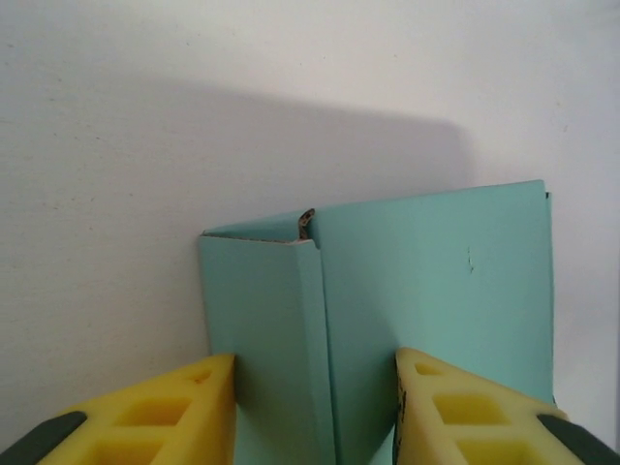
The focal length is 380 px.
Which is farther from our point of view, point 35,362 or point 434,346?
point 434,346

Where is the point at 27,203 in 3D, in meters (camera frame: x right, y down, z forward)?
(-0.056, -0.006, 0.075)

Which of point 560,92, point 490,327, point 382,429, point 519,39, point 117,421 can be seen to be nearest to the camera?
point 117,421

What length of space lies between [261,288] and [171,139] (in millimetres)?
45

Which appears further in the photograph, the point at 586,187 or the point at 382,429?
the point at 586,187

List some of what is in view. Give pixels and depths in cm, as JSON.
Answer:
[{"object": "narrow side panel", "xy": [267, 338], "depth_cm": 8.1}, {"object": "broad panel", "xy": [435, 280], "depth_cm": 10.8}]

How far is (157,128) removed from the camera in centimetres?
9.3

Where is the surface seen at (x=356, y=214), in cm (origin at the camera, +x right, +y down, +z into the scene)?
(1.1, -0.4, 8.6)

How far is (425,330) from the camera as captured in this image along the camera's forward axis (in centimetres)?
10.3

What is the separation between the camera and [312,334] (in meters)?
0.074

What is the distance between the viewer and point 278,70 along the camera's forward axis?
118 mm

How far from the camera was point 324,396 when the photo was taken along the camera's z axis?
0.247ft

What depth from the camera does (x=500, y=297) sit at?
0.446 feet

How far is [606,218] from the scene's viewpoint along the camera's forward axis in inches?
18.66

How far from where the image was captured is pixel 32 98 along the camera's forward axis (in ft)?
0.248

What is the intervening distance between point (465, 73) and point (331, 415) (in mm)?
194

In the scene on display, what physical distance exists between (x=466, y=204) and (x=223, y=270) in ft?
0.260

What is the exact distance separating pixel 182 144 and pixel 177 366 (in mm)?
57
